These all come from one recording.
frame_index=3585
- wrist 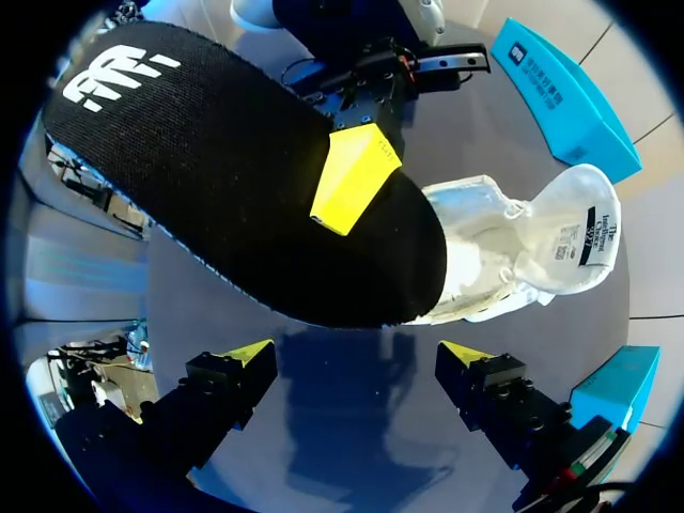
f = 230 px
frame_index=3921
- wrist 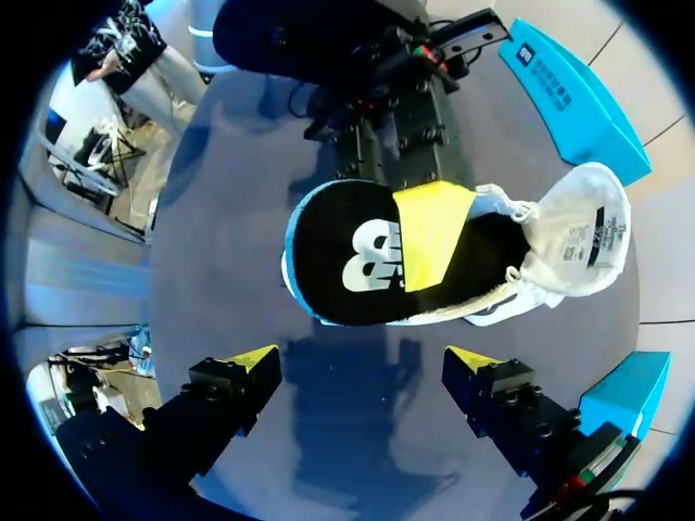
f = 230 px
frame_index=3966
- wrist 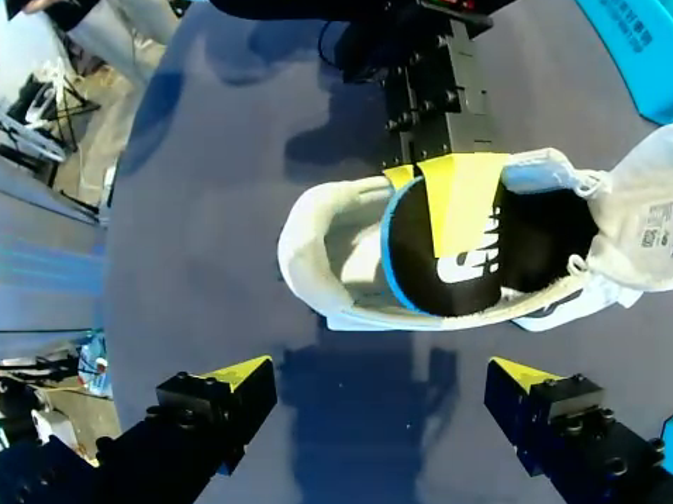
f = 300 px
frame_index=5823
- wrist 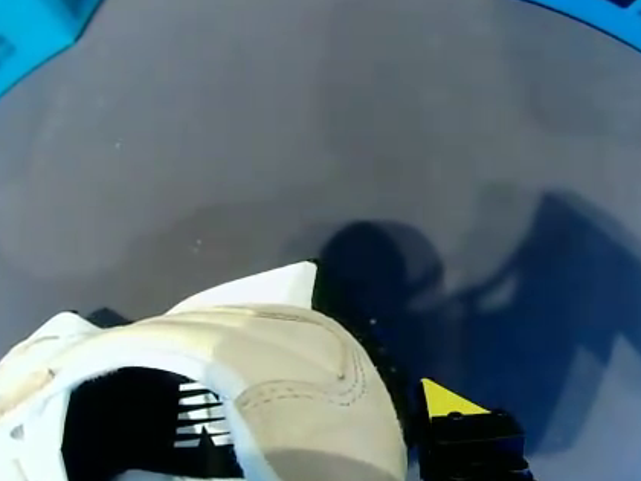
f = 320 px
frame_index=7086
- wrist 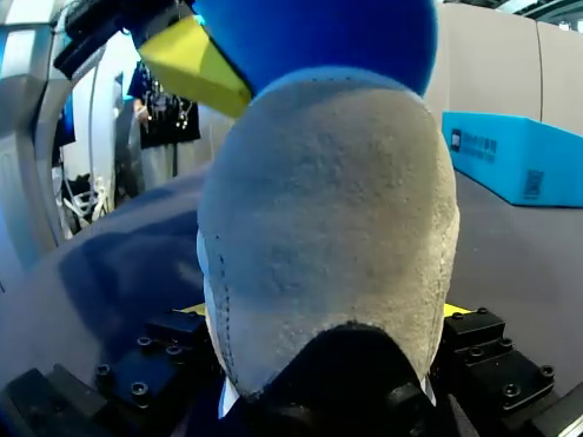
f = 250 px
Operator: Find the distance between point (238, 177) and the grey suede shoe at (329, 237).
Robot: Best guess: 2.4 cm.
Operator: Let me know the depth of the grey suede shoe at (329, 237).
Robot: Approximately 5.1 cm.
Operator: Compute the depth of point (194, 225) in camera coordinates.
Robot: Roughly 27.5 cm from the viewpoint.
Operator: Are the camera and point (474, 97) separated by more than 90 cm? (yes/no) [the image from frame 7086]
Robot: yes
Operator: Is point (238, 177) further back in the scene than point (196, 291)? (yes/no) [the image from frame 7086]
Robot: no
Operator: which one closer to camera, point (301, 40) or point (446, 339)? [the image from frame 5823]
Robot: Point (446, 339) is nearer the lens.
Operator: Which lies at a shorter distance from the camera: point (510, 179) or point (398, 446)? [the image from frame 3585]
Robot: Should be point (398, 446).
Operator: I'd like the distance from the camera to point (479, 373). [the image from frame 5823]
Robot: Approximately 15.7 cm.
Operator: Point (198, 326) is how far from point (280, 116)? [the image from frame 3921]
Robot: Close to 28.0 cm.
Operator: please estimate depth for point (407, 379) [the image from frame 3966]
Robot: The depth is 19.9 cm.
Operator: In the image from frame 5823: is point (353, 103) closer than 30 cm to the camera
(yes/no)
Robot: yes
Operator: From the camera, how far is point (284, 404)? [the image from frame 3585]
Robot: 19.4 cm from the camera.
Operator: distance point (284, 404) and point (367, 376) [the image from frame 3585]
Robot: roughly 9.4 cm
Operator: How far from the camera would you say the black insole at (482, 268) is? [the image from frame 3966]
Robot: It's roughly 10.5 cm from the lens.
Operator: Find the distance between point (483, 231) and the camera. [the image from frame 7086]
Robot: 21.6 cm from the camera.
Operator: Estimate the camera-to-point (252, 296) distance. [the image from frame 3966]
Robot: I'd say 22.2 cm.
